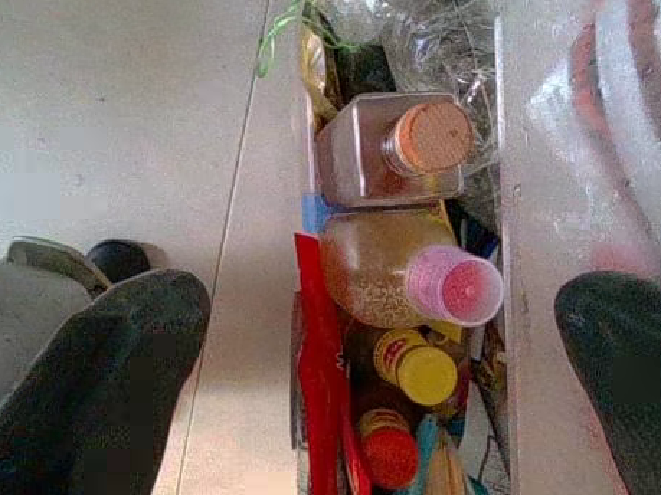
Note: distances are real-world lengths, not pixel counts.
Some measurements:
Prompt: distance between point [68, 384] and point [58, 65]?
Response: It comes to 23.2 inches.

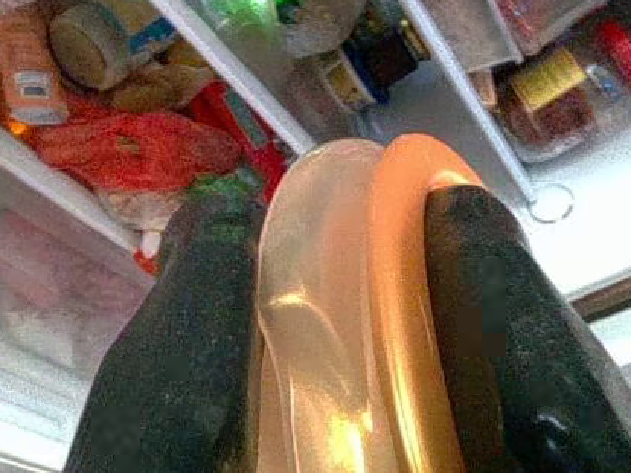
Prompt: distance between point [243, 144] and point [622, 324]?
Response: It comes to 15.2 inches.

